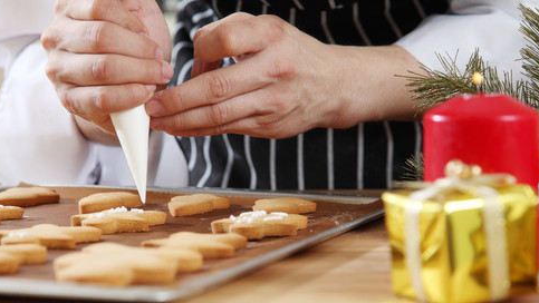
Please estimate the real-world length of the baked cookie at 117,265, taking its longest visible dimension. approx. 8.3 cm
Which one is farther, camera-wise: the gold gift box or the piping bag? the piping bag
